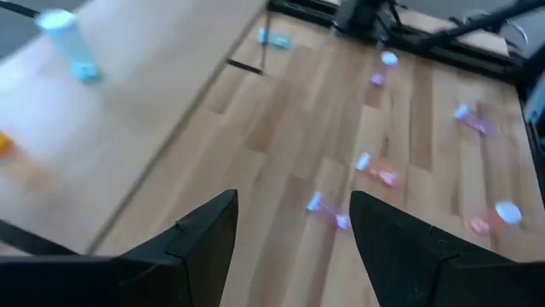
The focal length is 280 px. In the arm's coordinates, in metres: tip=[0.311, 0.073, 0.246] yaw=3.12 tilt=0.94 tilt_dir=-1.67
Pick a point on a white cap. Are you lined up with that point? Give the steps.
White cap: pixel (507, 210)
Spot straight below the gripper: (260, 293)
Error right in the picture ~ 0.320 m
Error up in the picture ~ 0.096 m
Picture right, in the arm's axes = (cos(yaw), sin(yaw)) = (cos(3.12), sin(3.12)) = (-1.000, 0.022)
Picture up, in the arm's axes = (-sin(yaw), cos(yaw)) = (-0.022, -1.000)
Move = error right * picture right + error up * picture up = 0.320 * (-1.000, 0.022) + 0.096 * (-0.022, -1.000) = (-0.322, -0.089) m
New position = tip + move = (0.311, 0.073) + (-0.322, -0.089) = (-0.011, -0.016) m
Length of the move = sqrt((-0.322)**2 + (-0.089)**2) = 0.334 m
Lined up (within 0.02 m)? 0.334 >= 0.02, so no
